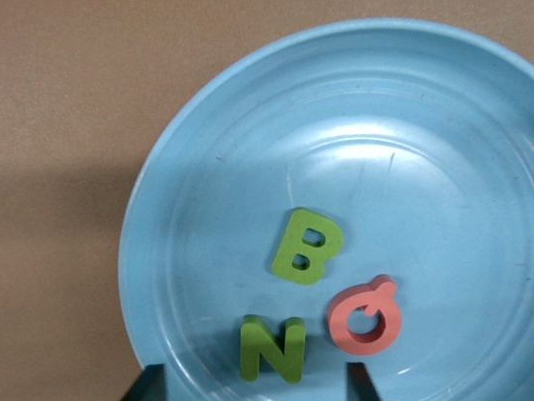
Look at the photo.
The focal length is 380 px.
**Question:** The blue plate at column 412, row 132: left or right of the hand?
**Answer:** right

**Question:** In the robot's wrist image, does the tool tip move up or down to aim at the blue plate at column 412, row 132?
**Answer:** up

